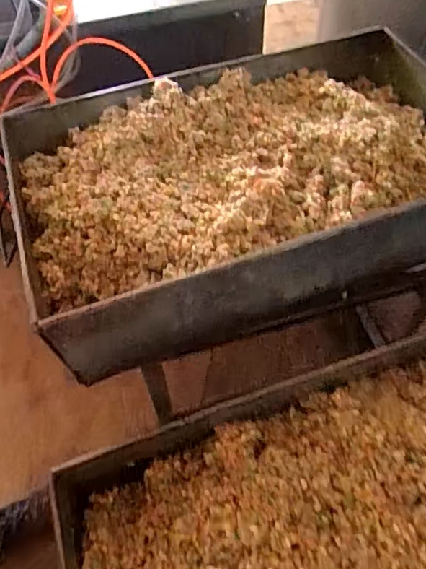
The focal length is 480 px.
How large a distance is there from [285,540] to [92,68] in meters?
0.92

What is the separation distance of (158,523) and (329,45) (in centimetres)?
87.5

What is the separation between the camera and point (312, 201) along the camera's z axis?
714mm

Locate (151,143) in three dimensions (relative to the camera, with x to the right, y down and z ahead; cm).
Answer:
(-10.1, -23.3, 77.4)

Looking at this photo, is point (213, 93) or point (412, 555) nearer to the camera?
point (412, 555)

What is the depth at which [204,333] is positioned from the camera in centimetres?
74.6

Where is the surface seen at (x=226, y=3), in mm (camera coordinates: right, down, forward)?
(31, -631, 1021)

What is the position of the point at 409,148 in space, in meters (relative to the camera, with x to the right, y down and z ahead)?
(0.321, -0.224, 0.767)

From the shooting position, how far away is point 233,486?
64.7 centimetres

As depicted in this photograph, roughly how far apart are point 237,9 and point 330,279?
26.74 inches

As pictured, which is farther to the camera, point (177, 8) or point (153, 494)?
point (177, 8)

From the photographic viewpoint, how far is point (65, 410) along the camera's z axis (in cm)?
117.1

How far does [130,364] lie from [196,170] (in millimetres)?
317

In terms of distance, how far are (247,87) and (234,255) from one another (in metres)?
0.40

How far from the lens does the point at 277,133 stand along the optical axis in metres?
0.80

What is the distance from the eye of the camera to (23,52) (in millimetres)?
946

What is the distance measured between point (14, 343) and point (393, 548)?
39.80 inches

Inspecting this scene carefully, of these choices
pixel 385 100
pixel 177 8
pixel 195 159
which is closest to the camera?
pixel 195 159

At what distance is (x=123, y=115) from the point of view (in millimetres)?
804

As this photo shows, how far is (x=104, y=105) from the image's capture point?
821 millimetres

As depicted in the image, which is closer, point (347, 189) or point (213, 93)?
point (347, 189)

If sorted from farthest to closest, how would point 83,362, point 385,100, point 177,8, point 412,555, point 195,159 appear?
point 177,8
point 385,100
point 195,159
point 83,362
point 412,555

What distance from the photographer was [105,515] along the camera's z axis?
705 millimetres
